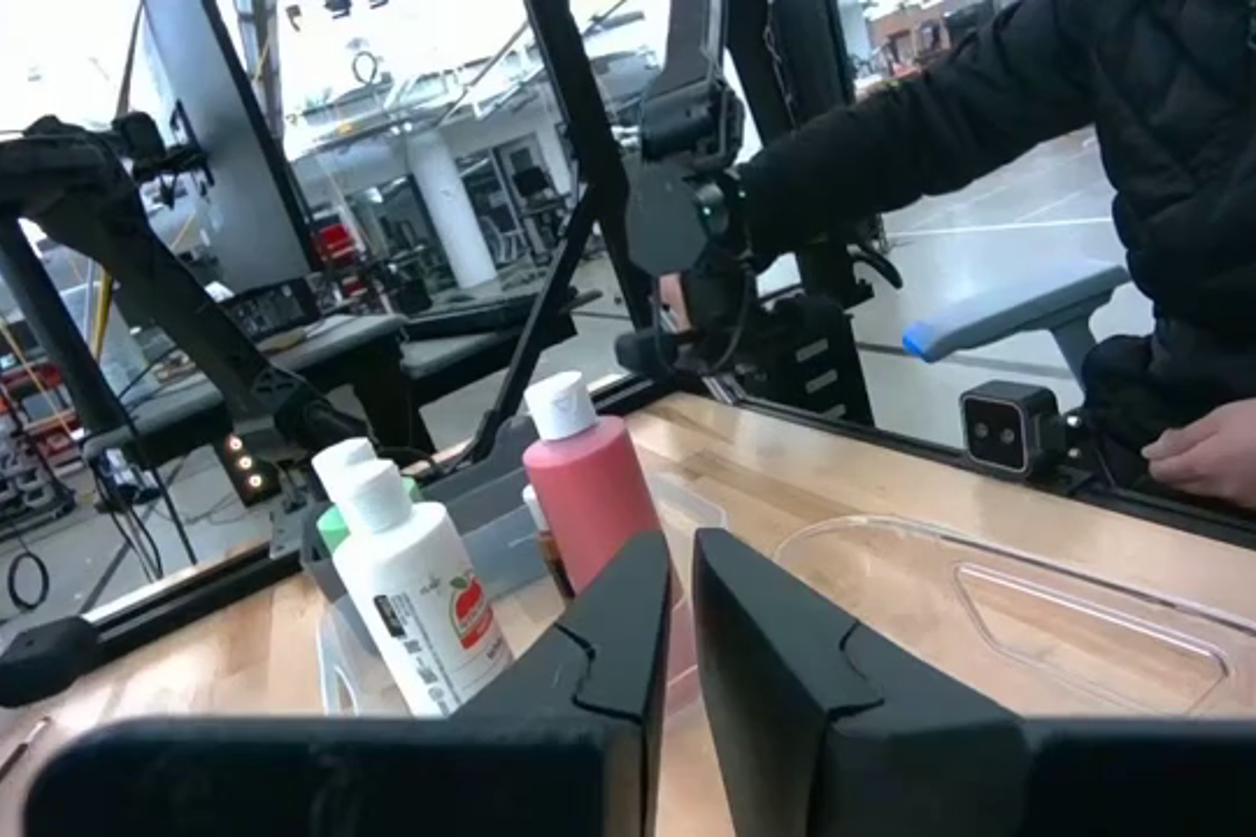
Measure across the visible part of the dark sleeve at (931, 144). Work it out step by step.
Physical size ≈ 8.9 cm
Edges: (899, 81), (954, 189)
Size in pixels = √((954 − 899)² + (189 − 81)²) = 121 px
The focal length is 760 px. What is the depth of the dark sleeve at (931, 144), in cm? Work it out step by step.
Depth = focal length × physical size / size in pixels = 760 × 8.9 / 121 = 55.9 cm
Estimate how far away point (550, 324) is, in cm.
81.6
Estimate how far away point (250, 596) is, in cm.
71.7
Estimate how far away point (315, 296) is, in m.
1.120
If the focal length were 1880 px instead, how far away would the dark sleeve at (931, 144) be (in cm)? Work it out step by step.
Depth = focal length × physical size / size in pixels = 1880 × 8.9 / 121 = 138.3 cm
